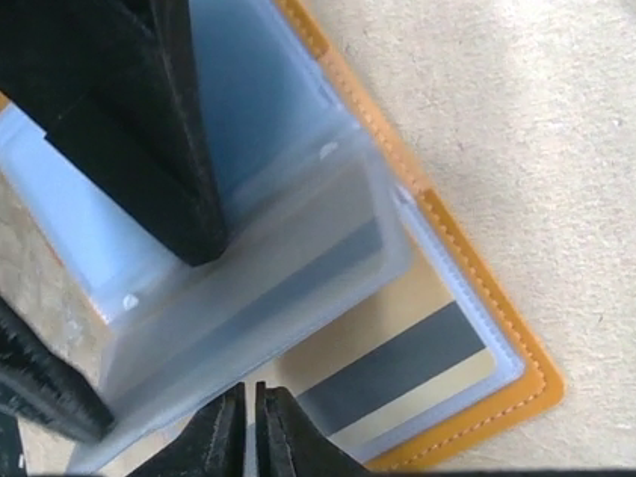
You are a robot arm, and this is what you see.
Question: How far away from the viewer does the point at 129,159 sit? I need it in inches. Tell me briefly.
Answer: Maybe 5.9 inches.

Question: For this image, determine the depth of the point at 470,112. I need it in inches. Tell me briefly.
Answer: 6.3 inches from the camera.

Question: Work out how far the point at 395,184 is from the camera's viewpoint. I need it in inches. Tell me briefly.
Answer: The point at 395,184 sits about 6.5 inches away.

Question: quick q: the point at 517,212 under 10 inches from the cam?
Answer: yes

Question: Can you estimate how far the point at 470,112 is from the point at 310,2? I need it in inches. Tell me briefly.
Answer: Just about 1.9 inches.

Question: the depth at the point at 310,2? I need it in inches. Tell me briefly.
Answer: Maybe 6.7 inches.

